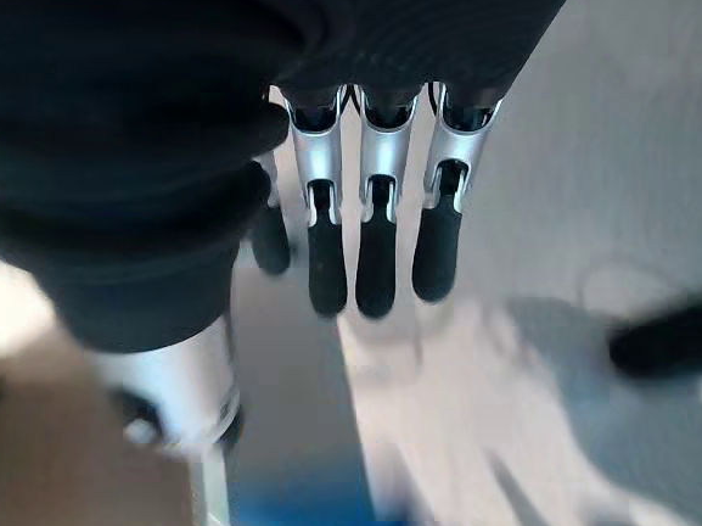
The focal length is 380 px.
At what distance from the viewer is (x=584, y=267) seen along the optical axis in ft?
1.514

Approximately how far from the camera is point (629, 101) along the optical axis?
0.475m

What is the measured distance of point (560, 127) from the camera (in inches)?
19.74

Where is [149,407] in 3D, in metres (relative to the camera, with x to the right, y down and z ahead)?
(-0.063, 0.045, 0.116)

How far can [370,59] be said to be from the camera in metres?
0.090

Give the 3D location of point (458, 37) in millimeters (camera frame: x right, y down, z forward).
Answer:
(23, -48, 87)

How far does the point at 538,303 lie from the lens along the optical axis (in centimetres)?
47.6

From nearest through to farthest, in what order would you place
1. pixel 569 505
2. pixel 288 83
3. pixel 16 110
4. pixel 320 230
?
1. pixel 16 110
2. pixel 288 83
3. pixel 320 230
4. pixel 569 505

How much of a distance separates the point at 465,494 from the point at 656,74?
0.541m

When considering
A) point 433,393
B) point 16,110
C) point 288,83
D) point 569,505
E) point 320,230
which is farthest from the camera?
point 433,393

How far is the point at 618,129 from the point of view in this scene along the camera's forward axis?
474mm

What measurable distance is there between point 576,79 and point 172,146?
1.911 ft

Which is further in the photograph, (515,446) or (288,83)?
(515,446)

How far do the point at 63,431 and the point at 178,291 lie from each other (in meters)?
0.232

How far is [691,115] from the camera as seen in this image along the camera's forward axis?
0.443 metres

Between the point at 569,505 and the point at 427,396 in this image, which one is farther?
the point at 427,396

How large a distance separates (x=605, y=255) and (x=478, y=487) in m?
0.311

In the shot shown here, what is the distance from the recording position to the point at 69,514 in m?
0.215

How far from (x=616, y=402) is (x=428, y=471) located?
229 millimetres

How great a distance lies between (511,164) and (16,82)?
1.799 feet

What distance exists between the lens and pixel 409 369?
510 mm

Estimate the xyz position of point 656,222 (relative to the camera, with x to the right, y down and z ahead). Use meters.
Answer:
(0.332, -0.043, 0.436)
